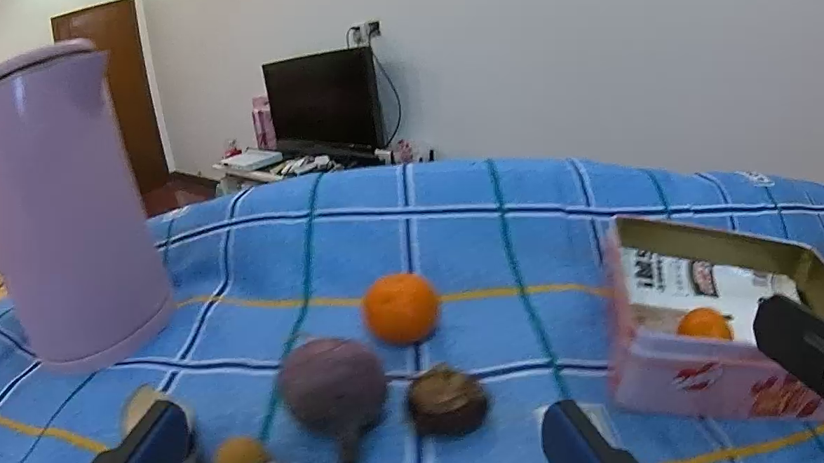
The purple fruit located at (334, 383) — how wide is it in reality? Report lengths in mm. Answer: 47
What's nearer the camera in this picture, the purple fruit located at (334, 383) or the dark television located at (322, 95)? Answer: purple fruit
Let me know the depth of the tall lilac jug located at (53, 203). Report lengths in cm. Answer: 22.3
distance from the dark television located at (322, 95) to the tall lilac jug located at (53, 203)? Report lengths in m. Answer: 1.771
